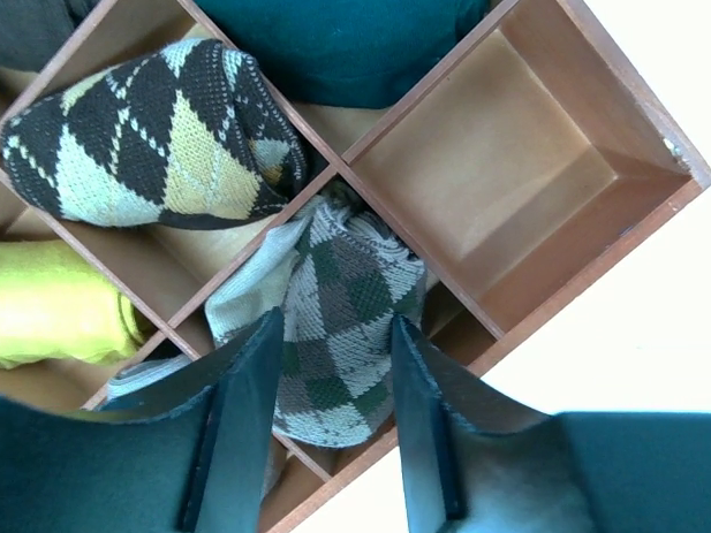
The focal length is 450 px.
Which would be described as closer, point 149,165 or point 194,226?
point 149,165

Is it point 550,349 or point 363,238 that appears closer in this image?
point 363,238

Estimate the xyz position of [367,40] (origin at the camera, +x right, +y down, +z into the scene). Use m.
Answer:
(0.004, -0.070, 0.141)

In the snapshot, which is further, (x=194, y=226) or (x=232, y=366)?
(x=194, y=226)

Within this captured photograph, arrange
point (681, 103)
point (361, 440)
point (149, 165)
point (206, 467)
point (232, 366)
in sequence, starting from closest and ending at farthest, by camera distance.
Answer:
point (206, 467), point (232, 366), point (149, 165), point (361, 440), point (681, 103)

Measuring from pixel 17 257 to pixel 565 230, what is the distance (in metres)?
0.21

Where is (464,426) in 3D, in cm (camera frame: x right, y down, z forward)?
(1.5, 2.2, 6.1)

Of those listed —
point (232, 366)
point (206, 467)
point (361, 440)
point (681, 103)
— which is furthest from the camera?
point (681, 103)

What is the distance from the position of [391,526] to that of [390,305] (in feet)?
0.50

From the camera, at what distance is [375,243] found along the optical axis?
0.458 feet

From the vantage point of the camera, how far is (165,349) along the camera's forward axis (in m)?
0.16

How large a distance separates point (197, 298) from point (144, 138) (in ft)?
0.18

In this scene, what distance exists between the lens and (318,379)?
14.9cm

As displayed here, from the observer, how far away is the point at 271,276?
149 millimetres

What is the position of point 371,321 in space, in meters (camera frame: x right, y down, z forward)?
(0.005, 0.017, 0.142)

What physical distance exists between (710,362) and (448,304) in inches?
5.24

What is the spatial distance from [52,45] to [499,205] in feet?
0.55

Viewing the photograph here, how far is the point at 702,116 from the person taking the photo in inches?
7.45

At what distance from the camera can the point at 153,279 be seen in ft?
0.55

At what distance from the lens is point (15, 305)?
15.9 centimetres

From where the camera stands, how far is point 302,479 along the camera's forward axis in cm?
18.4

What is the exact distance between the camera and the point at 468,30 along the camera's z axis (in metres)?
0.15

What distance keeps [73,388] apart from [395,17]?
0.20 metres
